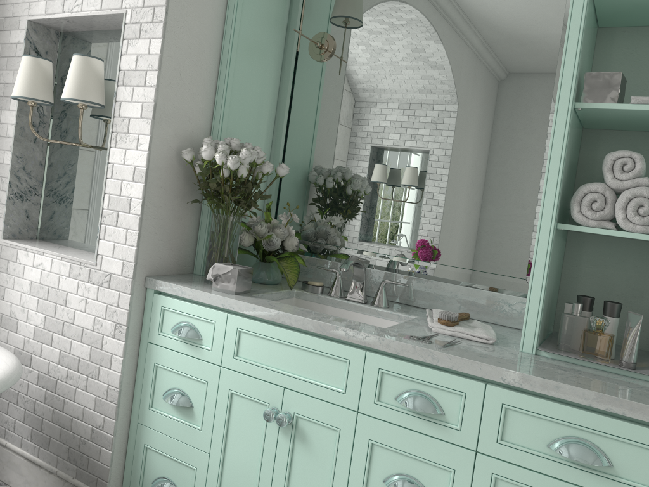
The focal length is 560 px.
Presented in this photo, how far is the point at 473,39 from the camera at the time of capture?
2485 mm

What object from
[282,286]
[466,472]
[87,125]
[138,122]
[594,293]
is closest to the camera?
[466,472]

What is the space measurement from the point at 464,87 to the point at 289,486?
70.1 inches

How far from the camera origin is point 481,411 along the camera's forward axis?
5.62 feet

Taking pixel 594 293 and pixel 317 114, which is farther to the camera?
pixel 317 114

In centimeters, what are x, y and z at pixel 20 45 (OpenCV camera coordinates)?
(-150, -86, 278)

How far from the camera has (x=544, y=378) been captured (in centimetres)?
162

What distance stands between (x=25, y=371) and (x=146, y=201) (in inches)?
43.1

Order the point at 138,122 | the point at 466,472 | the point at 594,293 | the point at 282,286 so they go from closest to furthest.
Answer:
the point at 466,472 < the point at 594,293 < the point at 138,122 < the point at 282,286

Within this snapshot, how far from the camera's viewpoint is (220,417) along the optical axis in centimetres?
219

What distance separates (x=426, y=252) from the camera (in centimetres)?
255

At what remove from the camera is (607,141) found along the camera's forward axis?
7.26 feet

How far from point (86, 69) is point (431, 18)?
1.55 meters

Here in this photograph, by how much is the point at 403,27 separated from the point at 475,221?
98 cm

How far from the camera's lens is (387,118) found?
267 centimetres

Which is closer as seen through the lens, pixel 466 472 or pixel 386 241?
pixel 466 472

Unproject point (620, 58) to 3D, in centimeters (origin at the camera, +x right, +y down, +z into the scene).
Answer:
(116, -63, 220)

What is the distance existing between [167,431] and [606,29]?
7.90 ft

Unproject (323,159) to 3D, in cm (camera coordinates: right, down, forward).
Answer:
(0, -30, 283)

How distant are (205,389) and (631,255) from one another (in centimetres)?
174

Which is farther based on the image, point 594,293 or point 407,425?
point 594,293

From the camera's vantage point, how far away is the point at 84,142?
280 cm

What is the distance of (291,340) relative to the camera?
2042 mm
